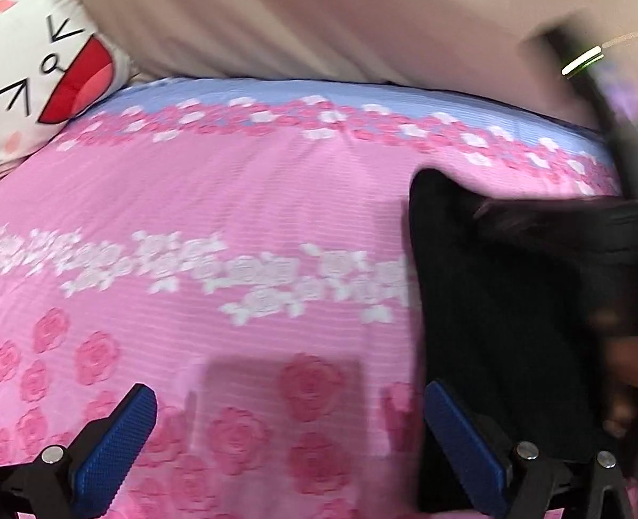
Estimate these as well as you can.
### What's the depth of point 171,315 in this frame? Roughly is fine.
19 centimeters

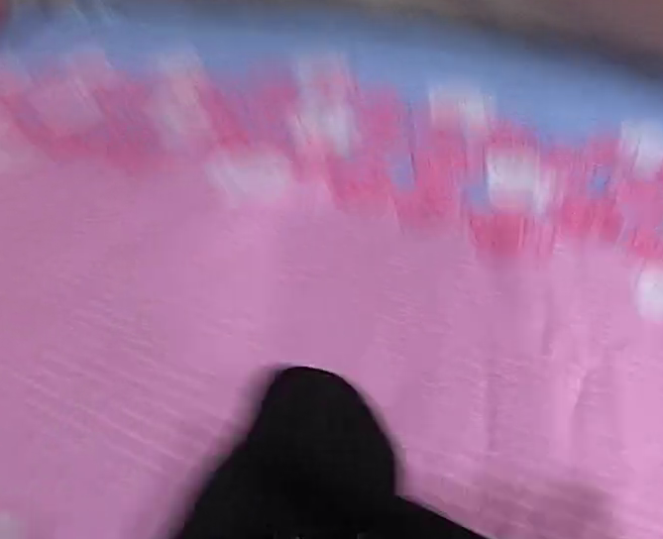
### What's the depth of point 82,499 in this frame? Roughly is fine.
13 centimeters

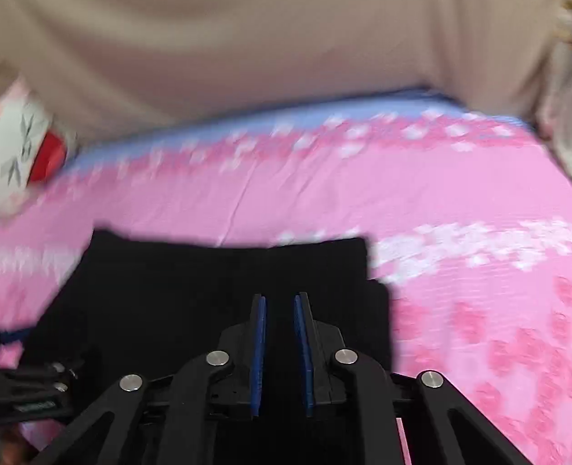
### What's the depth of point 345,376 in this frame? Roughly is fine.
7 centimeters

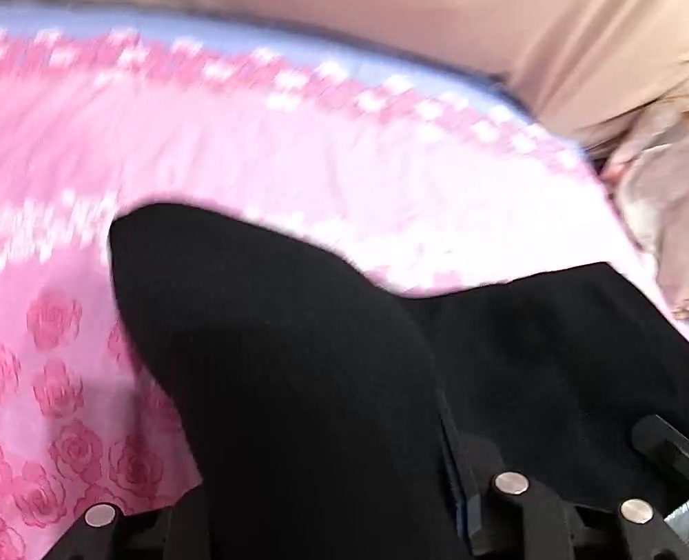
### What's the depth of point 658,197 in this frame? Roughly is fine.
58 centimeters

